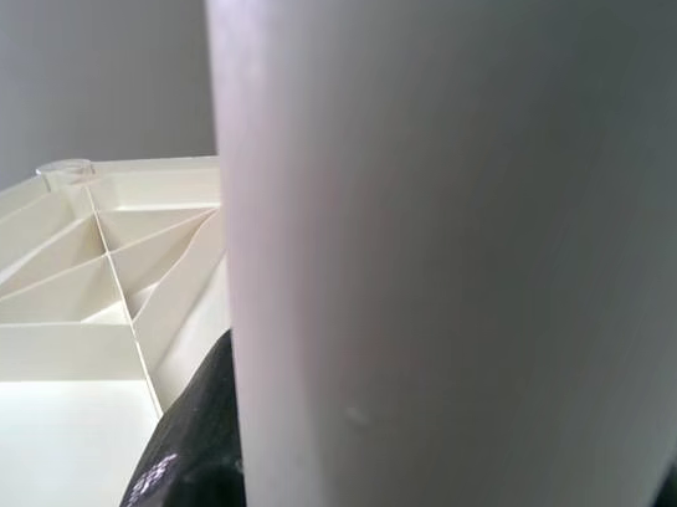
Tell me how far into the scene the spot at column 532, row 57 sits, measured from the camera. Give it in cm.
I'd estimate 4.1 cm.
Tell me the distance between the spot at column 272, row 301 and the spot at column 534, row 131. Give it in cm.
~3.0 cm
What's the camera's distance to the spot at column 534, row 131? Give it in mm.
It's 43 mm away.
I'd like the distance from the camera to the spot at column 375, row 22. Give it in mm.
I'd estimate 41 mm.
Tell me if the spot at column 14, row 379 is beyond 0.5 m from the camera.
no
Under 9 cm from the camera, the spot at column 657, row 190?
yes
